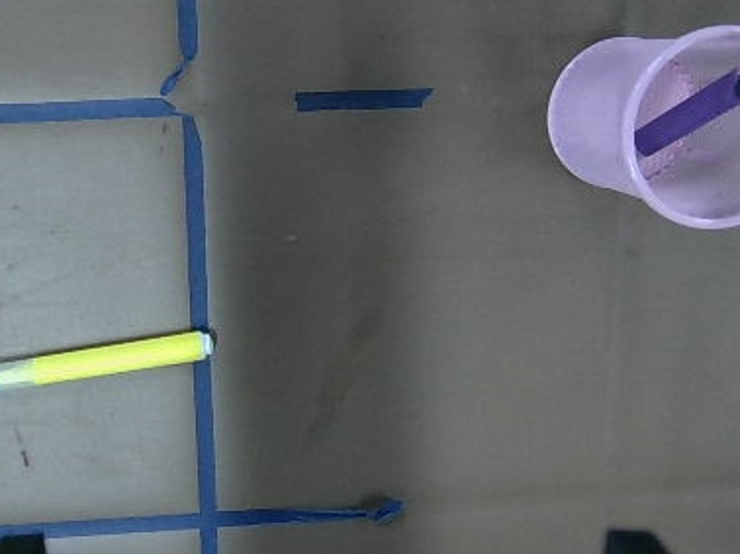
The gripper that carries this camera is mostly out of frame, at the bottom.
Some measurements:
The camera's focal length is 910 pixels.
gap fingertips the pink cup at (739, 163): 15 in
